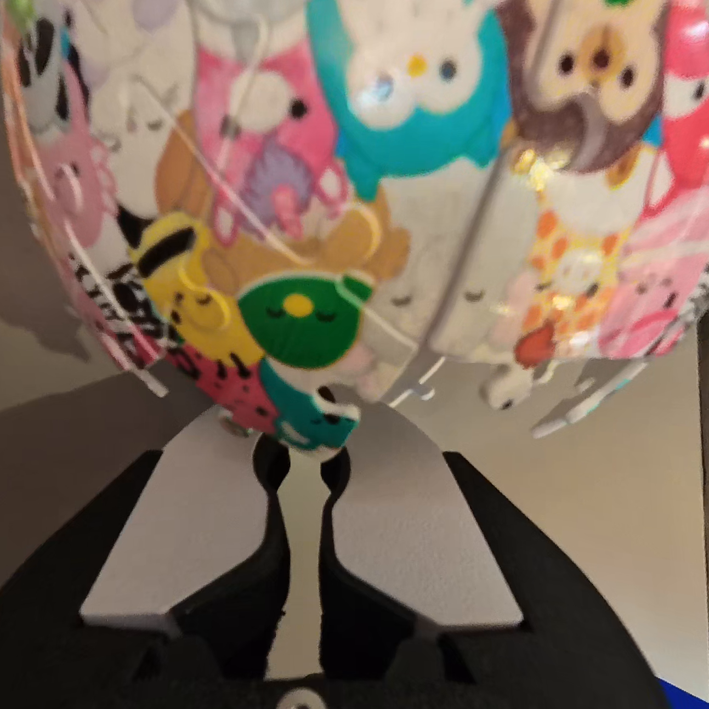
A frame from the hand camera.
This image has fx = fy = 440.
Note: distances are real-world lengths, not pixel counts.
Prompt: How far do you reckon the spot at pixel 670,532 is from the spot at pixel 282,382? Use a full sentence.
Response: The segment joining the spot at pixel 670,532 and the spot at pixel 282,382 has a length of 13.3 in.

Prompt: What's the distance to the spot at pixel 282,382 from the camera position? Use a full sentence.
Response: The z-distance from the camera to the spot at pixel 282,382 is 2.1 in.

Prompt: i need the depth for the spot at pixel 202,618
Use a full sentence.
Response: The depth of the spot at pixel 202,618 is 2.2 in.

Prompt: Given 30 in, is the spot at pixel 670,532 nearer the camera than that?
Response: yep

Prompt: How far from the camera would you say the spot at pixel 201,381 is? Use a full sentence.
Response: From the look of it, the spot at pixel 201,381 is 2.3 in from the camera.

